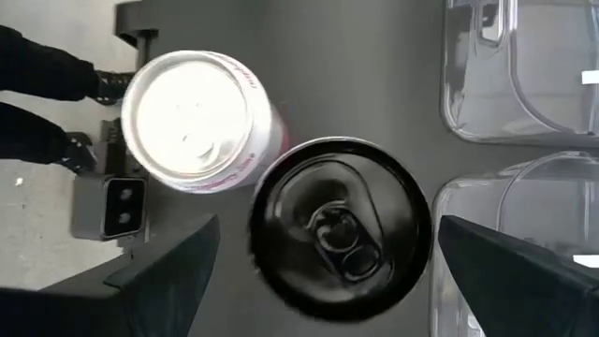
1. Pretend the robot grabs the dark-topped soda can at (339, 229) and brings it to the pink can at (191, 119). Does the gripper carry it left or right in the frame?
left
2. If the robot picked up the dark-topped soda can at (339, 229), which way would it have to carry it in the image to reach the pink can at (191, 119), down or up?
up
